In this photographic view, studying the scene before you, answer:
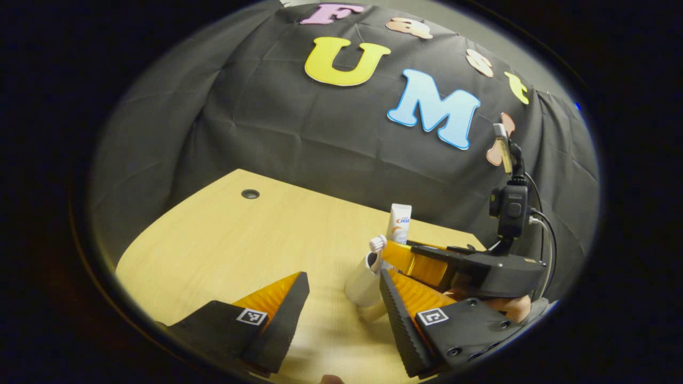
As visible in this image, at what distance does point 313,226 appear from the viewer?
46.4cm

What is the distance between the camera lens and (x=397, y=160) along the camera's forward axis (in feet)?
2.108

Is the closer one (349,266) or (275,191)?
(349,266)

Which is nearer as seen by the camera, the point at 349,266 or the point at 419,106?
the point at 349,266

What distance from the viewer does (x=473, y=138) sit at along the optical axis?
22.04 inches

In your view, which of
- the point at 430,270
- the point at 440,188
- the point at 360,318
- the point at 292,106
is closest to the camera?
the point at 430,270

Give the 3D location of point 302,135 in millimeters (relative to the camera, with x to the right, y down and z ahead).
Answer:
(-158, -275, 616)

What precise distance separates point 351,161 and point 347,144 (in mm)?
79

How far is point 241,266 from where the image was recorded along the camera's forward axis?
258mm

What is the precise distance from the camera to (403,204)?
2.385ft

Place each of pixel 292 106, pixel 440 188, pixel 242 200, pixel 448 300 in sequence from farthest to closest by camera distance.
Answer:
1. pixel 440 188
2. pixel 292 106
3. pixel 242 200
4. pixel 448 300

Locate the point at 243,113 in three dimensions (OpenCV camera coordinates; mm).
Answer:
(-431, -414, 569)

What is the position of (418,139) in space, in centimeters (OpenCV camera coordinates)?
(30.1, -26.3, 59.8)

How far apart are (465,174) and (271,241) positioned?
2.700ft

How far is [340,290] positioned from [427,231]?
0.507m

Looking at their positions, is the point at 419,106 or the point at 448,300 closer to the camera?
the point at 448,300

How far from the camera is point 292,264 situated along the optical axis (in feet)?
1.024

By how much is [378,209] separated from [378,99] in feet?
1.716

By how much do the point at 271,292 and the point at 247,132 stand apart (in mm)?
743

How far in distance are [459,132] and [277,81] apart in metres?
0.801

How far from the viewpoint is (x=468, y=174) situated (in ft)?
2.094

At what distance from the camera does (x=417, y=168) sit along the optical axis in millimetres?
651

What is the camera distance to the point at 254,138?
622 mm
